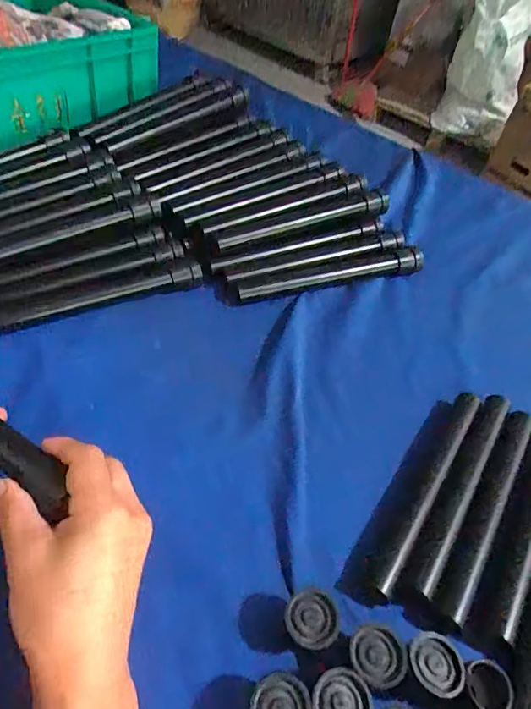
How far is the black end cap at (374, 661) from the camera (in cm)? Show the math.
Edges: (377, 624), (377, 690)
Physical span ≈ 4.2 cm
Span in the image = 690 − 624 = 66 px
Focal length ≈ 490 px
Distance = focal length × physical span / span in the image = 490 × 4.2 / 66 = 31.2 cm
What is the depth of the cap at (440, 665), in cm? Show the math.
Edges: (436, 633), (437, 697)
Physical span ≈ 4.0 cm
Span in the image = √((437 − 436)² + (697 − 633)²) = 64 px
Distance = focal length × physical span / span in the image = 490 × 4.0 / 64 = 30.6 cm
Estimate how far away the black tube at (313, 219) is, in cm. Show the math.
Edges: (217, 239), (387, 198)
Physical span ≈ 21.8 cm
Span in the image = √((387 − 217)² + (239 − 198)²) = 175 px
Distance = focal length × physical span / span in the image = 490 × 21.8 / 175 = 61.0 cm
